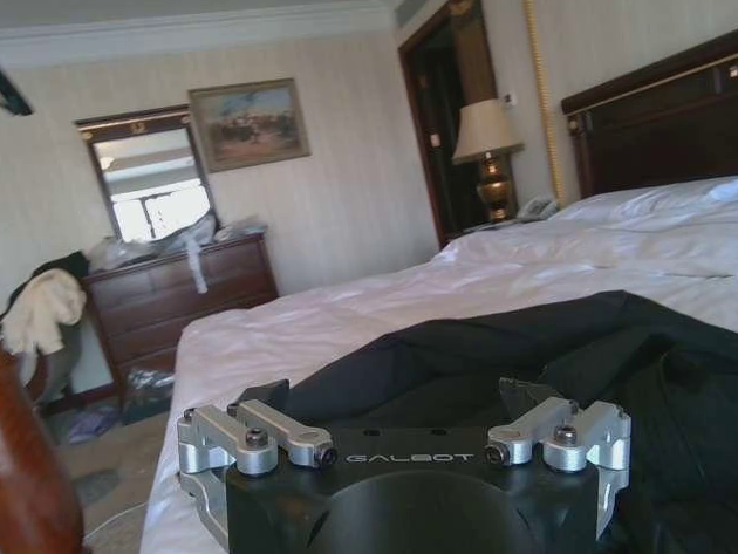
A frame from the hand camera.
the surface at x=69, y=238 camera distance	127 inches
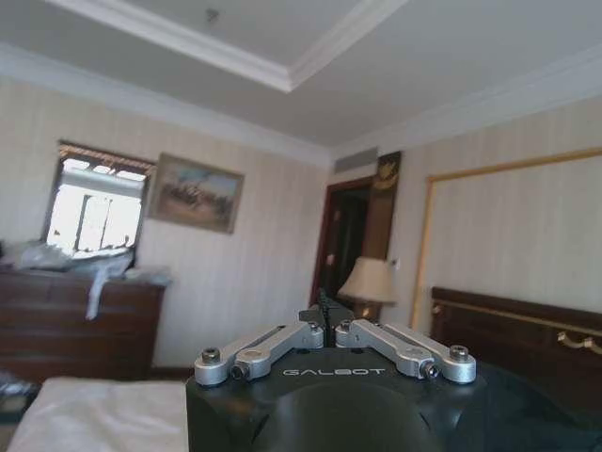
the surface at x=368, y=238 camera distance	131 inches
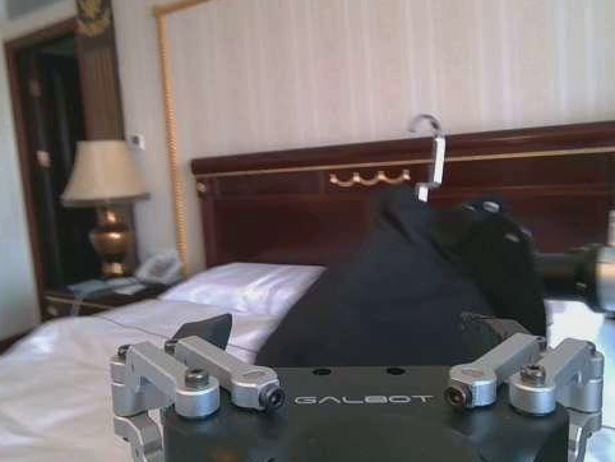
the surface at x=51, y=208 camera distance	144 inches
